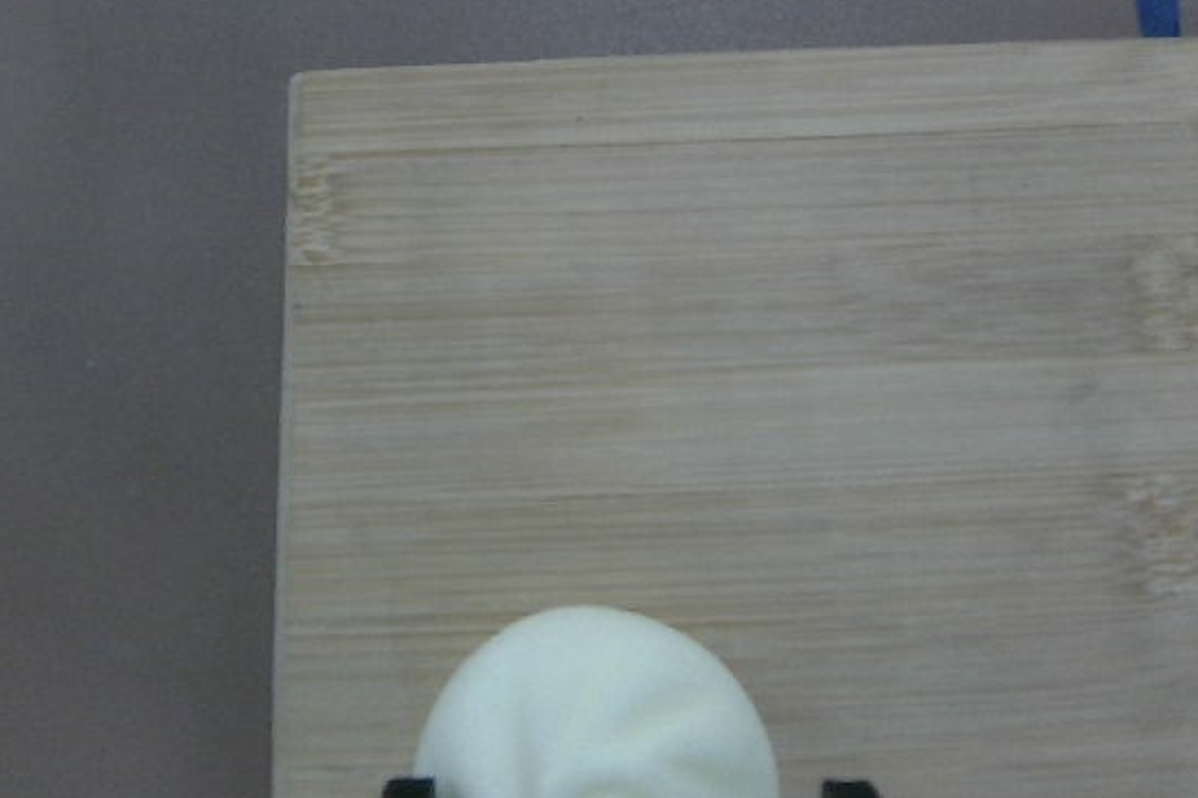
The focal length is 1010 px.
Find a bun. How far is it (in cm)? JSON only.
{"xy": [597, 709], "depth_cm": 15.6}
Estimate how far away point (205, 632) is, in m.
0.195
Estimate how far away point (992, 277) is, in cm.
19.2
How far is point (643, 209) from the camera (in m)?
0.195
